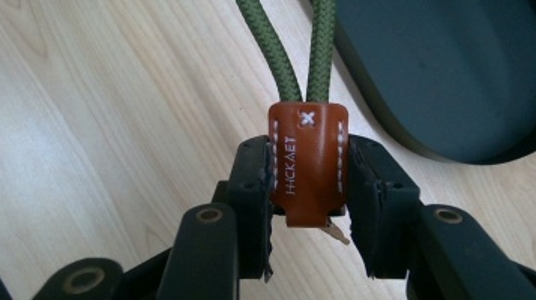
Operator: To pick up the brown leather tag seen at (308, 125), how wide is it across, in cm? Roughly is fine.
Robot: 2 centimetres
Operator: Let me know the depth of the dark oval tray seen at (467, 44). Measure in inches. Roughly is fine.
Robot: 10 inches
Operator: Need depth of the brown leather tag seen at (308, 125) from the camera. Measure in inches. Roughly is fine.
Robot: 4 inches
